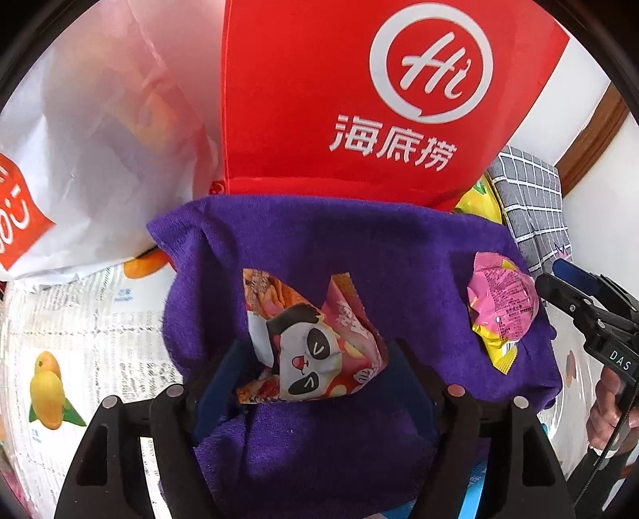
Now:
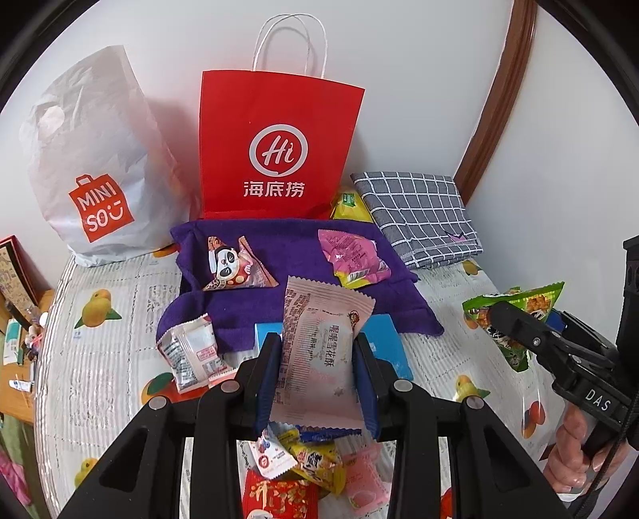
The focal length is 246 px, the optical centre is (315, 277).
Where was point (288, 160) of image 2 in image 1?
[451, 93]
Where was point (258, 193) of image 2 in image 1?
[365, 146]
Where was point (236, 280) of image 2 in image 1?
[330, 396]
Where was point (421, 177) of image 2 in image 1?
[538, 163]
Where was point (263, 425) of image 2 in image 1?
on the gripper
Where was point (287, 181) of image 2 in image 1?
[431, 135]
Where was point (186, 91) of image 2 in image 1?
out of view
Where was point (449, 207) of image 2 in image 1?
[555, 208]
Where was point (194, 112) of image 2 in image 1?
out of view
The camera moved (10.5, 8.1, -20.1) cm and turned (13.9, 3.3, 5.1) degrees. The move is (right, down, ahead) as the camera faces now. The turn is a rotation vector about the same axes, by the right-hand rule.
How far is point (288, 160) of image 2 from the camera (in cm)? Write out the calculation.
Same point in image 1: (451, 93)
Lens distortion: too large to triangulate
Depth by eye ≈ 32.9 cm
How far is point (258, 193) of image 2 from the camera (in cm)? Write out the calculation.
Same point in image 1: (365, 146)
Lens distortion: too large to triangulate
Depth by eye ≈ 36.2 cm
